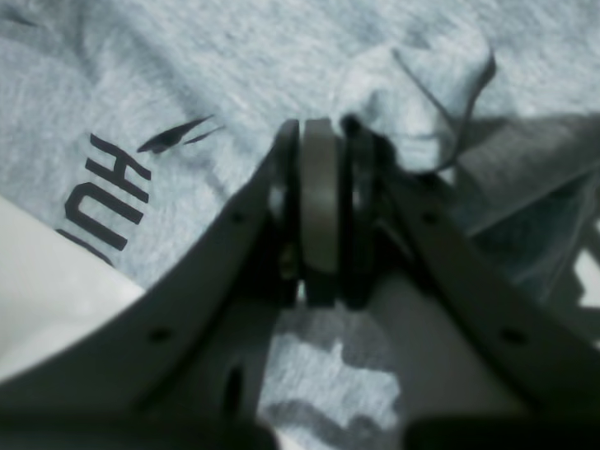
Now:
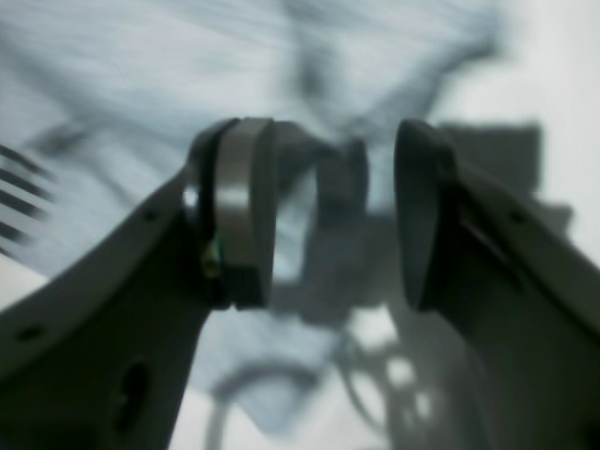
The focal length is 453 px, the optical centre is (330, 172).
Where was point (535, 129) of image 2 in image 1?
moved
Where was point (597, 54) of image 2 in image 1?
out of view
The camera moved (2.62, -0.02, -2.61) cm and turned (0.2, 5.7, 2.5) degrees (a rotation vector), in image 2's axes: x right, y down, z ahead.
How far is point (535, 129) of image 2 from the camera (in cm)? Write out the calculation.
Match in image 1: it moved, so can't triangulate
Depth by eye: about 18.2 cm
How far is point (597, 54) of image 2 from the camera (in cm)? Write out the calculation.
Match in image 1: out of view, so can't triangulate
Depth by eye: about 17.4 cm
